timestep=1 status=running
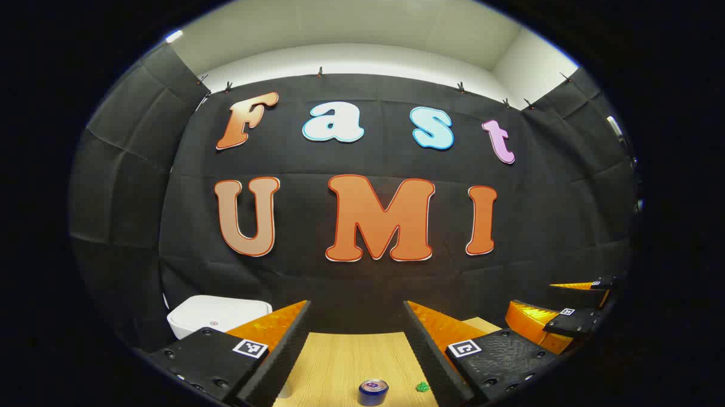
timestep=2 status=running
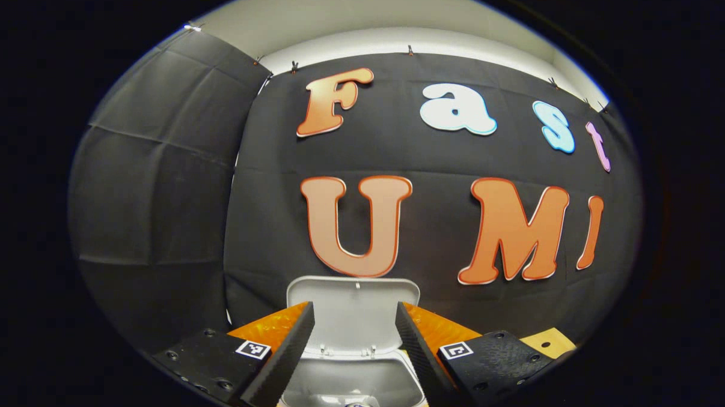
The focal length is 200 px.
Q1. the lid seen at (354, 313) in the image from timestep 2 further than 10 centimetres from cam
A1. Yes.

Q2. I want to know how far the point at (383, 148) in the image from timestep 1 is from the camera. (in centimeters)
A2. The camera is 73.0 centimetres from the point at (383, 148) in the image from timestep 1.

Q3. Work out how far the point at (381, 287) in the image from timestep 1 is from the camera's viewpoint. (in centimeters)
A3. That's 66.0 centimetres.

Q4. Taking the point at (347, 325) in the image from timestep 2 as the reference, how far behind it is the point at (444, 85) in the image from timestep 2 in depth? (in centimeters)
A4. It's 28.6 centimetres farther away.

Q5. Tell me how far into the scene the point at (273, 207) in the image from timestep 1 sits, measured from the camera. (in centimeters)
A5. 65.2 centimetres, roughly.

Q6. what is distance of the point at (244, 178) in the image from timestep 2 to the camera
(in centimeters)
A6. 64.9 centimetres or so.

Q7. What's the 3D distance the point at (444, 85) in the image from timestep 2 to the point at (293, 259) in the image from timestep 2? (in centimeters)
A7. The distance is about 92.9 centimetres.

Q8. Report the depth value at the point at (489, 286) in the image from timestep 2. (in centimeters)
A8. Roughly 43.7 centimetres.

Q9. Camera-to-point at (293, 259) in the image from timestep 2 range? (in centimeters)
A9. Maybe 61.2 centimetres.

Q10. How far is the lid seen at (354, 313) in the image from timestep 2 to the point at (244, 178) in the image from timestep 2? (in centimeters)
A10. That's roughly 66.9 centimetres.

